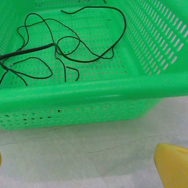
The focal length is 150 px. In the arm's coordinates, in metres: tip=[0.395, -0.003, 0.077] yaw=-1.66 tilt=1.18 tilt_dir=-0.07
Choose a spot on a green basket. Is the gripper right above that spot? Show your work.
Green basket: at (68, 96)
Where the gripper would land: (80, 179)
Offset right in the image ≈ -0.003 m
Offset up in the image ≈ 0.019 m
Image right, in the arm's axes = (cos(yaw), sin(yaw)) = (cos(-1.66), sin(-1.66)) = (-0.089, -0.996)
Image up, in the arm's axes = (-sin(yaw), cos(yaw)) = (0.996, -0.089)
Move = offset right × image right + offset up × image up = -0.003 × (-0.089, -0.996) + 0.019 × (0.996, -0.089) = (0.019, 0.001) m
Target = tip + move = (0.395, -0.003) + (0.019, 0.001) = (0.414, -0.002) m
Length of the move = √(0.019² + 0.001²) = 0.019 m
Lined up (within 0.02 m)? 0.019 < 0.02, so yes
